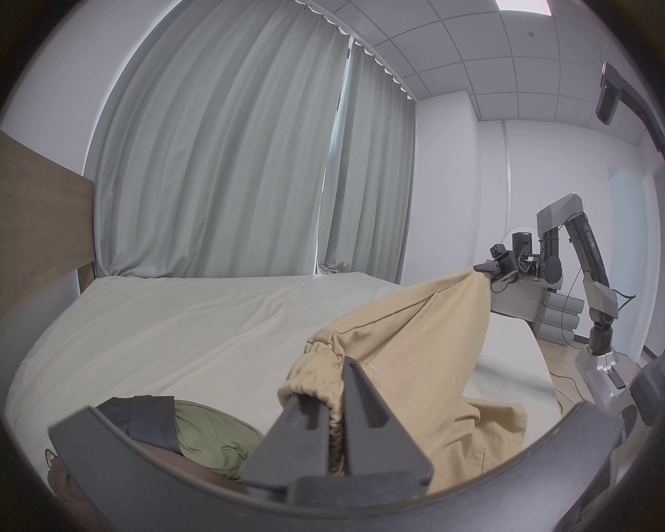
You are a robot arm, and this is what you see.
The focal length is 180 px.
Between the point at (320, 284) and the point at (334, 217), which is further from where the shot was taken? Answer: the point at (334, 217)
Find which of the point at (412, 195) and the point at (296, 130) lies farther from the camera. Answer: the point at (412, 195)
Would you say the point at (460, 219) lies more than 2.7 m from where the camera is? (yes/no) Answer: no
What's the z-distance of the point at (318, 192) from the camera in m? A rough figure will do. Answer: 1.3 m
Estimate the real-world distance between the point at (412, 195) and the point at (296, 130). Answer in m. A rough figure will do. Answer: 1.7 m
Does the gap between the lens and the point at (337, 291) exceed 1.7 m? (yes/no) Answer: no
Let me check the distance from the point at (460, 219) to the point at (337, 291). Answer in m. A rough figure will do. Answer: 1.8 m
